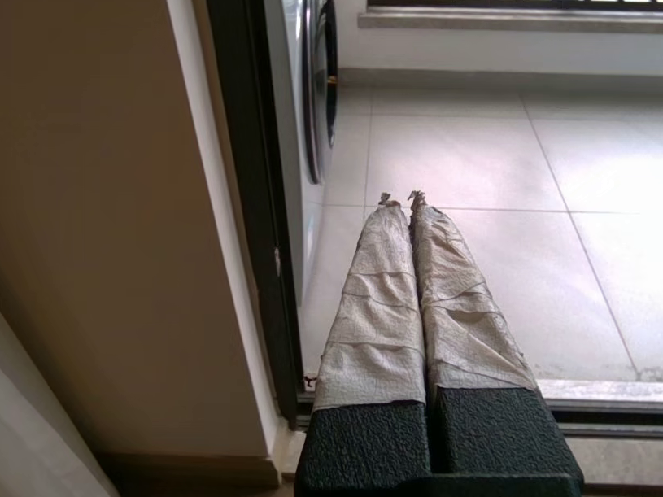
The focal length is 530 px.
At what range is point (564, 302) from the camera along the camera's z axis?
1371 millimetres

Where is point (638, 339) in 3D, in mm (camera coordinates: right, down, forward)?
(757, 225, 1268)

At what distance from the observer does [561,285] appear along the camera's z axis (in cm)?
141.7

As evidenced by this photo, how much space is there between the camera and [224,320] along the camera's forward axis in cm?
72.6

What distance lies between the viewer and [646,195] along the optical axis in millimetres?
1714

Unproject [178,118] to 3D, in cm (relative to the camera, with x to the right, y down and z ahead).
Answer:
(-14.7, -12.5, 51.8)

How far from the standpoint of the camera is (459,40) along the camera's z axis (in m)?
2.22

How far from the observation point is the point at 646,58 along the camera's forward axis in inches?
86.24

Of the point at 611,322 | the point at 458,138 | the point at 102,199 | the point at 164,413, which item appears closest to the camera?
the point at 102,199

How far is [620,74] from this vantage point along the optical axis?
2250 mm

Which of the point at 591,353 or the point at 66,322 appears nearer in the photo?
the point at 66,322

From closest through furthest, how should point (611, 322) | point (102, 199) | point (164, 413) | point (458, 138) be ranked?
point (102, 199) < point (164, 413) < point (611, 322) < point (458, 138)

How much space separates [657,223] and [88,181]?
163.6 cm

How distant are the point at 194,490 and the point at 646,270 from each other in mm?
1291

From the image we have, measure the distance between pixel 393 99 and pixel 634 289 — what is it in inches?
49.92

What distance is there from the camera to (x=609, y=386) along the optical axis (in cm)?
115.6

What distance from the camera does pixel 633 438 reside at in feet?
3.44

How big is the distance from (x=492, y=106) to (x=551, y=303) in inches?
43.28

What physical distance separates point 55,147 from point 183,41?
7.41 inches

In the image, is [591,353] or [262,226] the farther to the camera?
[591,353]

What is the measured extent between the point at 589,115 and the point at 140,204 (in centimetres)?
202.2

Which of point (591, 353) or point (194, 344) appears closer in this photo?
point (194, 344)

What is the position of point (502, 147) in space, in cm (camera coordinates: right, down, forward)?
(63.7, -37.7, 195.1)
